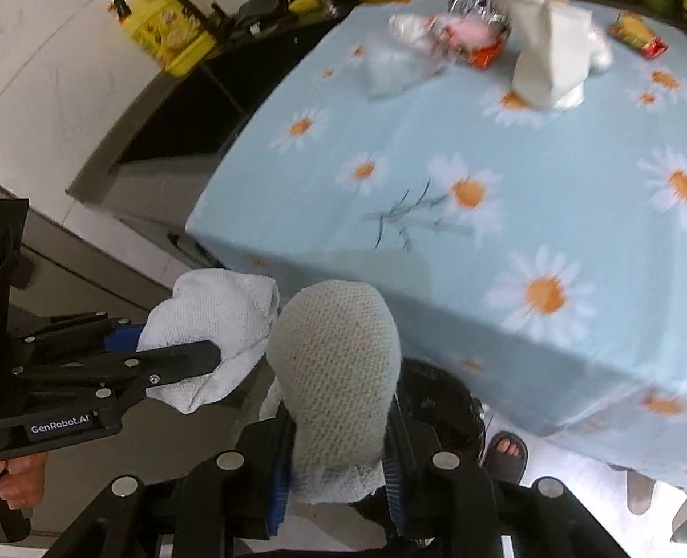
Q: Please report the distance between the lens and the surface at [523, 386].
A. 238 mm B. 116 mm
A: A
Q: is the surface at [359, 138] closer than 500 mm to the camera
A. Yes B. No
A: A
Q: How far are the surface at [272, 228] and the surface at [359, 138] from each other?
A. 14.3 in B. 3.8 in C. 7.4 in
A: B
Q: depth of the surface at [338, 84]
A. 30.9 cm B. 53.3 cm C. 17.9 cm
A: A
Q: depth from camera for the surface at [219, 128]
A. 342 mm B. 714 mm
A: B
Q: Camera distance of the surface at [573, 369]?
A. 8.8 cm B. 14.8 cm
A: B
